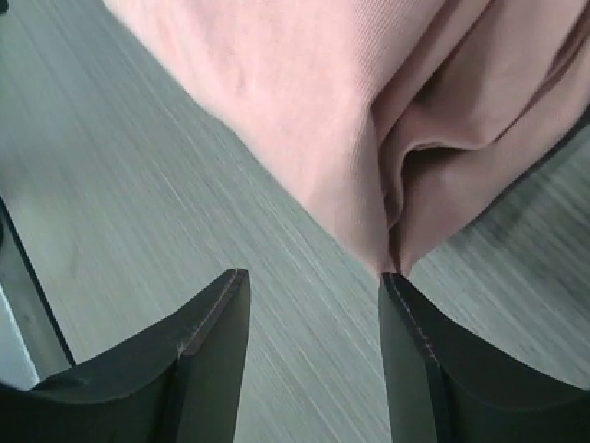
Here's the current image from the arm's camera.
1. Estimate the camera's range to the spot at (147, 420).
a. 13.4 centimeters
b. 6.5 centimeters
b
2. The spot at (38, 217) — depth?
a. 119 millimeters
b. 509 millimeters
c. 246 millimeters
b
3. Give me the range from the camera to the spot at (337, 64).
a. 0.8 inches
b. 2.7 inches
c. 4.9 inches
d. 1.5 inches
c
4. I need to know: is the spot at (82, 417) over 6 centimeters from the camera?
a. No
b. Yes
a
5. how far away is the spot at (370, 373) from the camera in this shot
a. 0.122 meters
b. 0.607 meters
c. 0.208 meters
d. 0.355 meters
c
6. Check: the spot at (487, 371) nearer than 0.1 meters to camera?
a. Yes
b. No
a
